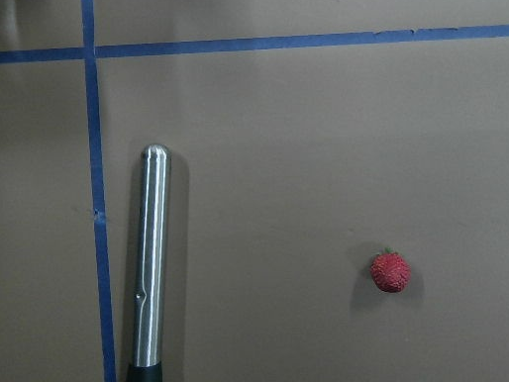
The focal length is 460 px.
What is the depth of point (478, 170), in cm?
37.9
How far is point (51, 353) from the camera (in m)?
0.378
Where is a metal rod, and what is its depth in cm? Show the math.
Position in the image: (155, 156)
Edge pixels: (138, 255), (163, 256)
Size in the image = sqrt((163 - 138)**2 + (256 - 255)**2) = 25 px
True size ~ 1.9 cm
Distance = focal length * true size / size in the image = 460 * 1.9 / 25 = 35.0 cm
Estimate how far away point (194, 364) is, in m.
0.379
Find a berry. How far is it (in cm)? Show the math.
Position in the image: (390, 272)
Edge pixels: (377, 285), (403, 259)
Size in the image = sqrt((403 - 377)**2 + (285 - 259)**2) = 37 px
True size ~ 2.9 cm
Distance = focal length * true size / size in the image = 460 * 2.9 / 37 = 36.1 cm
